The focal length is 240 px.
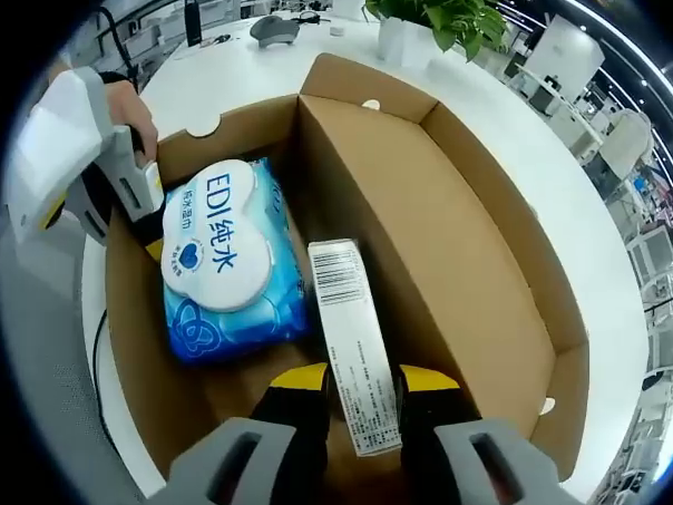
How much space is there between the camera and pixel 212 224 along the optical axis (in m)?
0.128

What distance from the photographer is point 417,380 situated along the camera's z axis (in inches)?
3.26

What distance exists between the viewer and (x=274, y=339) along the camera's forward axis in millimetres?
126

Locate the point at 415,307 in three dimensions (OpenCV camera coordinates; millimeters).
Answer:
(34, 24, 98)

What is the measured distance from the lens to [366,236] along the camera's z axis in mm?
119

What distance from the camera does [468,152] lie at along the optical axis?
190mm

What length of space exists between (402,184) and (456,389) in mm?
112

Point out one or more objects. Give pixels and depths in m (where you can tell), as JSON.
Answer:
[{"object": "potted plant", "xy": [432, 17]}, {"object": "white table", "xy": [240, 73]}, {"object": "open brown cardboard shoe box", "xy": [462, 246], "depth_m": 0.129}, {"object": "slim white carton", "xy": [355, 346], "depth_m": 0.103}]

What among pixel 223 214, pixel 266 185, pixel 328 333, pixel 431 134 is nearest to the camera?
pixel 328 333

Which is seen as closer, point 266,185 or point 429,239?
point 429,239

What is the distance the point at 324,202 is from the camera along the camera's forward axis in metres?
0.156

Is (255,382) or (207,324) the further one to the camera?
(255,382)

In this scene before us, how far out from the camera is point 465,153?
19.3cm

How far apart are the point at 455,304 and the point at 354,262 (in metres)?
0.055

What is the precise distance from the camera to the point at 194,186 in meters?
0.141

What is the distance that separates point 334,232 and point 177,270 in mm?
103

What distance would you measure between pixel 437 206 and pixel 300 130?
0.115 meters

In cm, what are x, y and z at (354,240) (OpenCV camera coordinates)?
(1.0, -0.7, 12.7)
